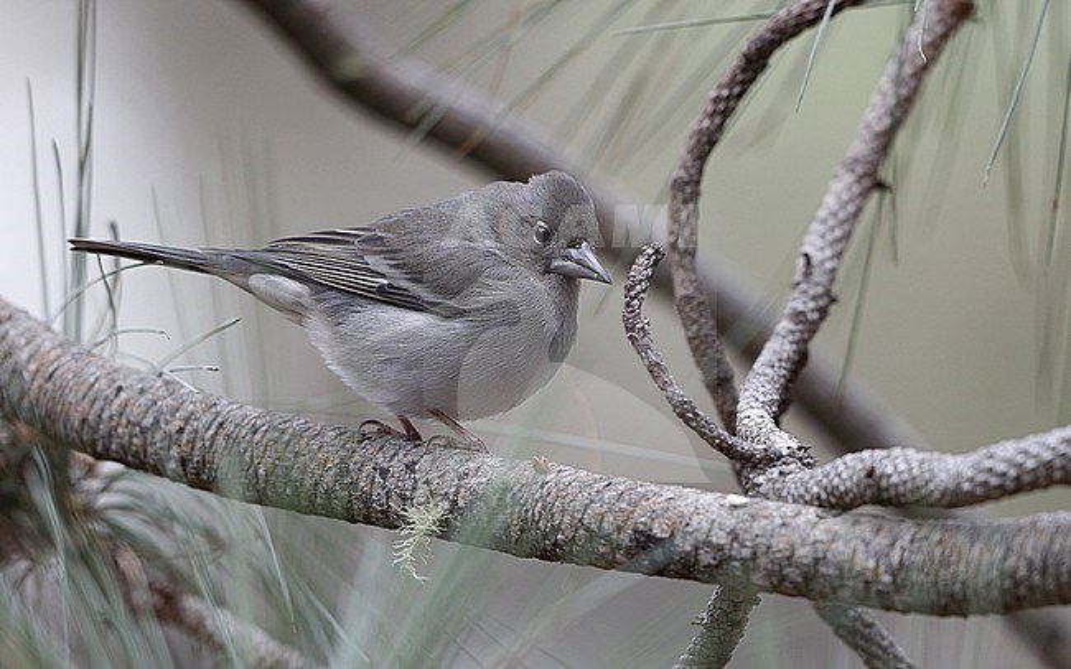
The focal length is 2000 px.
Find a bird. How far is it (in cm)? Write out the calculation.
Location: (425, 295)
Endpoints: (79, 251), (608, 280)
Size in the image = sqrt((608 - 79)**2 + (280 - 251)**2) = 530 px
Physical size ~ 15.5 cm
Distance = focal length * physical size / size in the image = 2000 * 15.5 / 530 = 58.5 cm
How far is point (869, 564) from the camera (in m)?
0.374
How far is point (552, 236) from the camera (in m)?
0.585
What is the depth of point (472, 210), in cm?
61.0
